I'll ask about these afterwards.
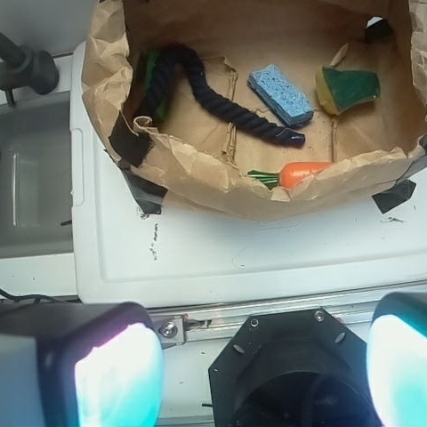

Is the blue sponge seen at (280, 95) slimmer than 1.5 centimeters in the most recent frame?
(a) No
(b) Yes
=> a
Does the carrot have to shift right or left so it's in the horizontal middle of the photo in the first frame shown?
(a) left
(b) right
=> a
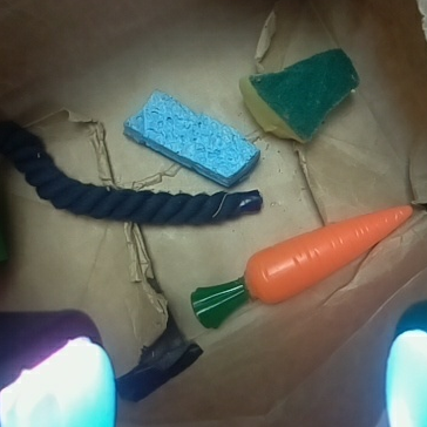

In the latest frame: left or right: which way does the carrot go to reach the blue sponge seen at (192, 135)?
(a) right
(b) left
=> b
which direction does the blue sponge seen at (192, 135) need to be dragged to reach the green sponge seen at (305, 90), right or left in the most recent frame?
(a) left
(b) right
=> b
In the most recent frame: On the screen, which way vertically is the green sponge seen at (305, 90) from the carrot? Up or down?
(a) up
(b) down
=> a
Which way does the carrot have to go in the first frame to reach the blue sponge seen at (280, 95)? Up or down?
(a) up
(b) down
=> a
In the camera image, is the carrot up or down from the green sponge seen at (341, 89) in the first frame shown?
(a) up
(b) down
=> b
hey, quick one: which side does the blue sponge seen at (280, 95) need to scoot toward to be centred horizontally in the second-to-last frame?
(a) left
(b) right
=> a
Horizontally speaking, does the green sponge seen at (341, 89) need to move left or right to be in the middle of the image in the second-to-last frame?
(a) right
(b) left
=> b
